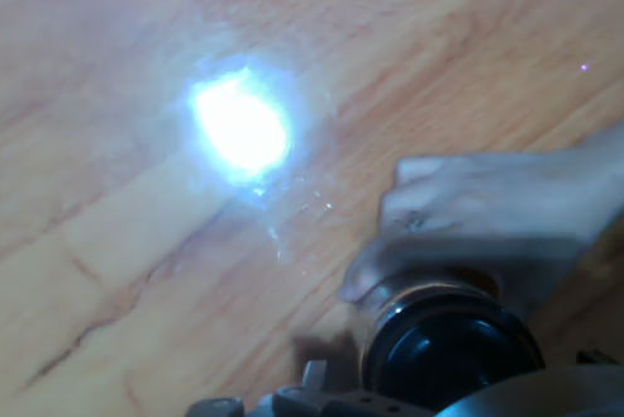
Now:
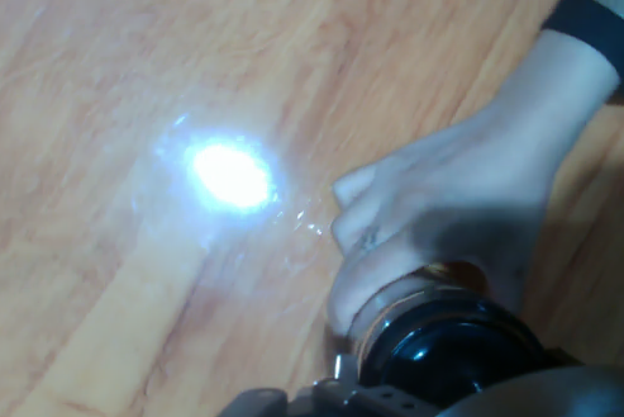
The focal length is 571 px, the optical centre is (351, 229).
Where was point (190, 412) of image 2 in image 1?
[182, 312]
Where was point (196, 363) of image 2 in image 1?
[206, 270]
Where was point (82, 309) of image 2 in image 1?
[123, 178]
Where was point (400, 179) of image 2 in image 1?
[463, 181]
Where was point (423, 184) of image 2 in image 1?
[484, 194]
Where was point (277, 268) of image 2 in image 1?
[315, 215]
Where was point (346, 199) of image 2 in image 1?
[404, 178]
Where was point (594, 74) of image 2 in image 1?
out of view
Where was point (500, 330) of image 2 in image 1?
[525, 345]
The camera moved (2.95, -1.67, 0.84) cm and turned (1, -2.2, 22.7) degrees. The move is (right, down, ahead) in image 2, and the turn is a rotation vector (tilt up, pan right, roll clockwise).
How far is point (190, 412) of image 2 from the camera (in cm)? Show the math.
In image 1: (182, 312)
Lens distortion: small
With the camera's turn undone = (182, 312) rotated by (-1, 2.2, -22.7) degrees = (251, 375)
Shift in x = 251 - 190 = 61 px
Pixels from centre = 251 - 351 = -100 px
Depth = (focal length * move right - pixels from centre * move ahead) / shift = (571 * 2.95 - (-100) * 0.84) / 61 = (1684.45 - (-84)) / 61 = 1768.45 / 61 = 29.0 cm
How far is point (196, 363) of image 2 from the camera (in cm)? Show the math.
In image 1: (206, 270)
Lens distortion: small
With the camera's turn undone = (206, 270) rotated by (-1, 2.2, -22.7) degrees = (257, 328)
Shift in x = 257 - 196 = 61 px
Pixels from centre = 257 - 351 = -94 px
Depth = (focal length * move right - pixels from centre * move ahead) / shift = (571 * 2.95 - (-94) * 0.84) / 61 = (1684.45 - (-78.96)) / 61 = 1763.41 / 61 = 28.9 cm
